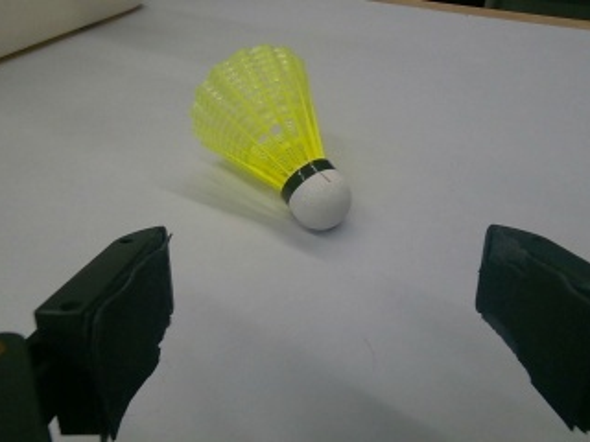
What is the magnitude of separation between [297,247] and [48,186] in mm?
137

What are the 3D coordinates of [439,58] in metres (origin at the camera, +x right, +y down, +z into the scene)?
(0.112, -0.127, 0.311)

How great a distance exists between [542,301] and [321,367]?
0.08m

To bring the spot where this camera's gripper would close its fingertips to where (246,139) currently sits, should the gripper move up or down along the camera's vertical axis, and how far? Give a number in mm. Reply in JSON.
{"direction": "up", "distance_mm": 43}

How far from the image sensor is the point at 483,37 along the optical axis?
13.39 inches

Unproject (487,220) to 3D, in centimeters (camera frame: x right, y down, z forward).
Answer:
(8.7, 0.0, 18.1)

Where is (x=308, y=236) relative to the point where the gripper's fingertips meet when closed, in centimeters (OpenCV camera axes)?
(-0.2, 0.0, 6.3)

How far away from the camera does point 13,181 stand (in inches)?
8.27

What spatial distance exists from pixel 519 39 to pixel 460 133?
0.17 meters

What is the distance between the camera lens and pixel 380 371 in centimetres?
13.1

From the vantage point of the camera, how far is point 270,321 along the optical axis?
0.15 meters

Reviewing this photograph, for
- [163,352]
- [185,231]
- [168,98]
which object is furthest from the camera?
[168,98]

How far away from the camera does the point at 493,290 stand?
91mm

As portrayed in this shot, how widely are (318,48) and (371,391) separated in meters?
0.28

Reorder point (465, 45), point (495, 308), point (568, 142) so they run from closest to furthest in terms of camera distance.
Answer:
point (495, 308)
point (568, 142)
point (465, 45)

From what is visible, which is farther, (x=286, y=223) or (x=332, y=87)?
(x=332, y=87)

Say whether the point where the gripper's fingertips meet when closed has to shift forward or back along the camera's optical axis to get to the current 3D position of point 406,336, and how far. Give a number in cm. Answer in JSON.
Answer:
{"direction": "forward", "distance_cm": 2.8}

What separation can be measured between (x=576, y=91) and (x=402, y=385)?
250 millimetres

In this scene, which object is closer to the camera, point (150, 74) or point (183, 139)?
point (183, 139)

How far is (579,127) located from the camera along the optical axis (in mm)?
234

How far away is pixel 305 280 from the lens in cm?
15.9

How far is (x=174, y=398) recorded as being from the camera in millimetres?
126

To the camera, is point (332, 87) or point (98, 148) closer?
point (98, 148)

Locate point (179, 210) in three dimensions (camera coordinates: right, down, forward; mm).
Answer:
(-55, -5, 190)

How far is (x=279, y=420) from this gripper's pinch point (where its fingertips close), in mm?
56

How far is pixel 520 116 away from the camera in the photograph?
0.24 meters
